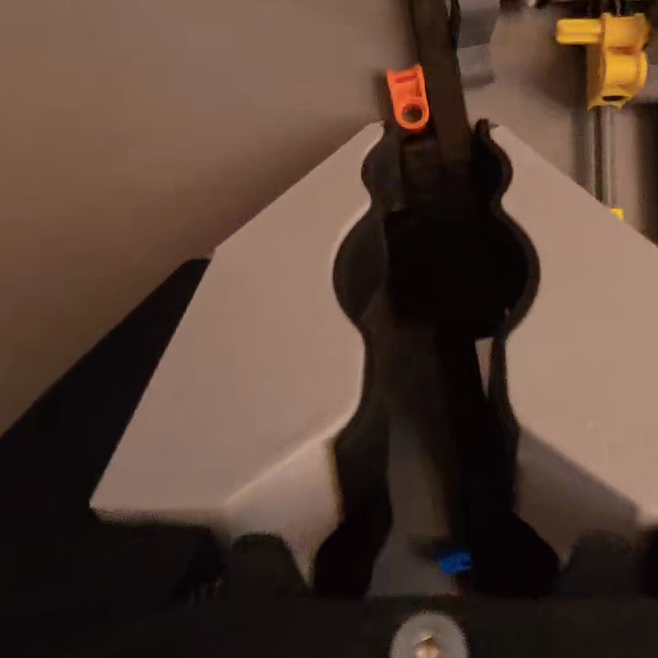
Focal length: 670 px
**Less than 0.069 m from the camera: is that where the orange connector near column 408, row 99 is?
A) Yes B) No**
B

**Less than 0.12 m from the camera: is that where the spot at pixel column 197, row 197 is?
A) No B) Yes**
A

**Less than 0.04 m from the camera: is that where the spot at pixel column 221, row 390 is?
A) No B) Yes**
A

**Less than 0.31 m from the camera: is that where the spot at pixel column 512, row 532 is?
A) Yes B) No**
A

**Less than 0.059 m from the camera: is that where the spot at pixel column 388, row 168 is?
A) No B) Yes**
A

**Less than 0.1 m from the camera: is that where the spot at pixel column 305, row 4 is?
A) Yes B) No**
B

